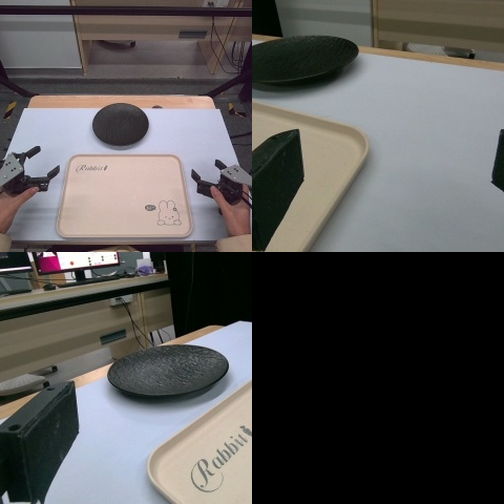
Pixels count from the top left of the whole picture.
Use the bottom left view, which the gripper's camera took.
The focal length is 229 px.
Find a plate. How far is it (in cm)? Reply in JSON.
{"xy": [168, 367], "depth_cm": 42.9}
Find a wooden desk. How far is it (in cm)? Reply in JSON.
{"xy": [31, 310], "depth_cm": 98.9}
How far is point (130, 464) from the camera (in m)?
0.239
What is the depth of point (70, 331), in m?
1.483
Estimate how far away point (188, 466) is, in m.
0.225
